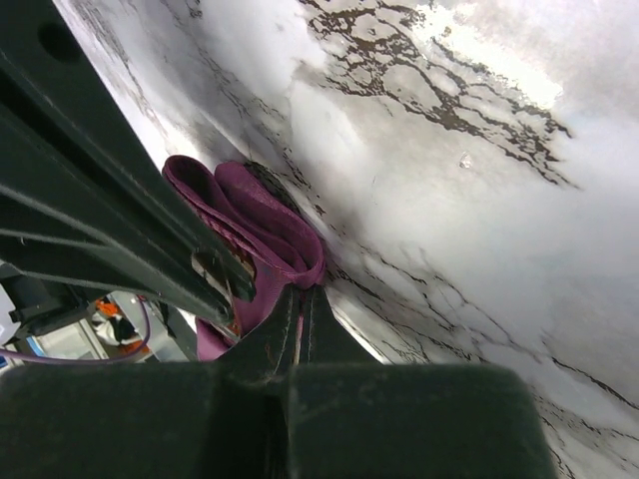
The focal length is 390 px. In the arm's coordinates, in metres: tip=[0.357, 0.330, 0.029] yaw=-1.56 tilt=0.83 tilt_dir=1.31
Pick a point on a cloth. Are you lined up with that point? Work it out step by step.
Cloth: pixel (230, 200)
Going straight down, the gripper lands at: (326, 279)
Offset right in the image: about -0.044 m
Offset up in the image: about 0.022 m
Image right, in the arm's axes = (cos(yaw), sin(yaw)) = (cos(-1.56), sin(-1.56)) = (0.011, -1.000)
Image up, in the arm's axes = (-sin(yaw), cos(yaw)) = (1.000, 0.011)
Move = offset right * image right + offset up * image up = -0.044 * (0.011, -1.000) + 0.022 * (1.000, 0.011) = (0.022, 0.044) m
Target = tip + move = (0.357, 0.330) + (0.022, 0.044) = (0.379, 0.374) m
Distance to move = sqrt(0.022^2 + 0.044^2) = 0.049 m
Lined up (within 0.02 m)? 0.049 >= 0.02, so no
